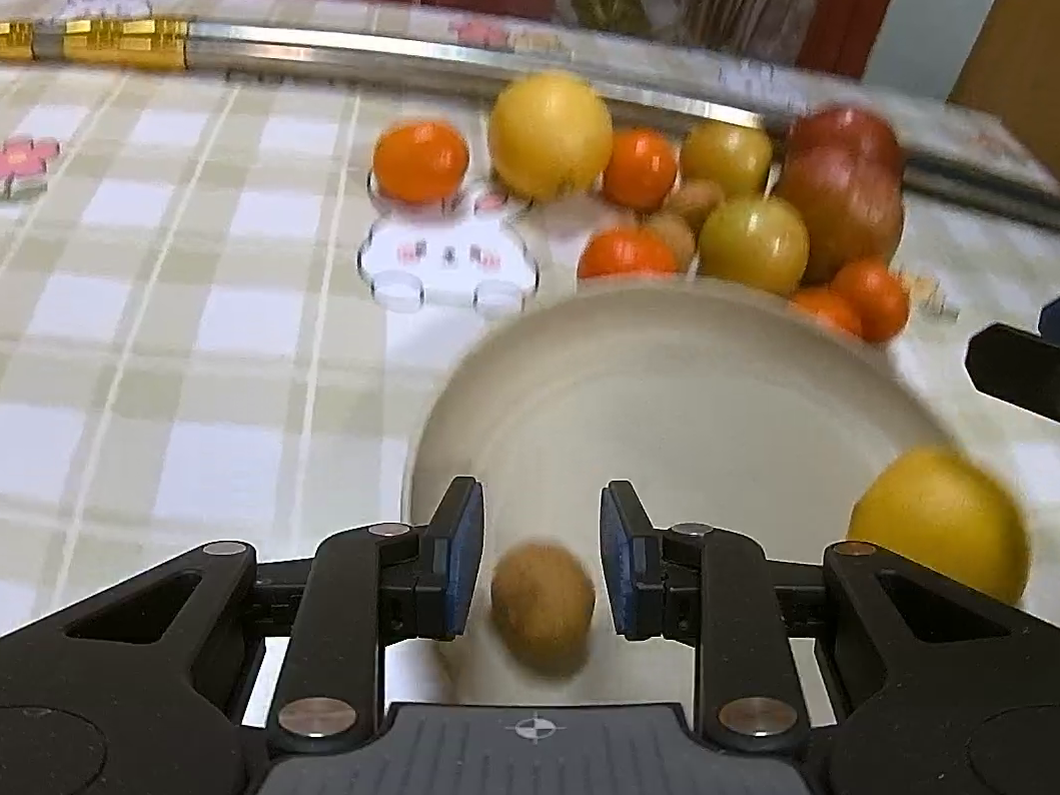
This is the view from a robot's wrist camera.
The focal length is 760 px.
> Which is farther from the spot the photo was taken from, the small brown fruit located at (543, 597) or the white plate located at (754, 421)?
the white plate
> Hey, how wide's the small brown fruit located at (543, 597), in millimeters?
roughly 25 millimeters
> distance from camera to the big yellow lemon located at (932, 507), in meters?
roughly 0.184 meters
